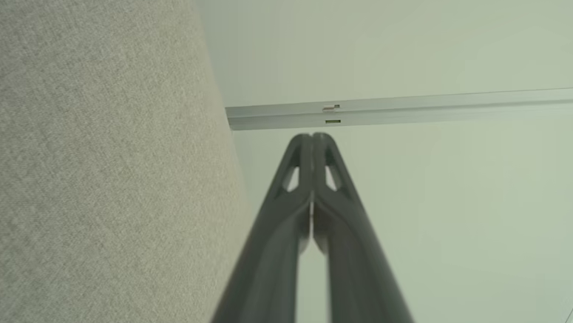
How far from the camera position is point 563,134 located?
0.787m

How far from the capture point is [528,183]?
88.9cm

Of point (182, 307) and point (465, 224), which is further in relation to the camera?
point (465, 224)

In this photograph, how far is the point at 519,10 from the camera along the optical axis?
0.618m

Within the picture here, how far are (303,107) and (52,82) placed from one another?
0.650 m

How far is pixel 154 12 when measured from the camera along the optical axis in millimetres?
279

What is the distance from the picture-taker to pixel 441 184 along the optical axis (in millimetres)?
917

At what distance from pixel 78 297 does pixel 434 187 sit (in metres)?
0.876

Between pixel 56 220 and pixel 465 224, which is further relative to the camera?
pixel 465 224

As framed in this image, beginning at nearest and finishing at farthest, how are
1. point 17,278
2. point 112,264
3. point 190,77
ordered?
point 17,278
point 112,264
point 190,77

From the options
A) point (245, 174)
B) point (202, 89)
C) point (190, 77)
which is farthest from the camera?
point (245, 174)

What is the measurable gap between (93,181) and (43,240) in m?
0.042

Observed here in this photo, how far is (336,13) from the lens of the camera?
66.4cm

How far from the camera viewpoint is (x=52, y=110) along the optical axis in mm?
183

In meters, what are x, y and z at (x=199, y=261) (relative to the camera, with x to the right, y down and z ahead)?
(-0.081, 0.093, 0.355)

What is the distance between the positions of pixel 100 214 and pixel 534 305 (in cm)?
145.3

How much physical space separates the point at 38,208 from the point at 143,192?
3.35 inches

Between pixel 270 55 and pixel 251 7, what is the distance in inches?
4.17

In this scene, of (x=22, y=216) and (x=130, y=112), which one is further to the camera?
(x=130, y=112)

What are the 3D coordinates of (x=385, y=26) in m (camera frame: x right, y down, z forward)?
(0.193, -0.262, 0.669)

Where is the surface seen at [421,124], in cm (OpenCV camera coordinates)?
(31.1, -8.5, 80.8)

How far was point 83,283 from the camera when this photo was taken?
0.208m

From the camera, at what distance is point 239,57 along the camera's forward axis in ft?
2.439
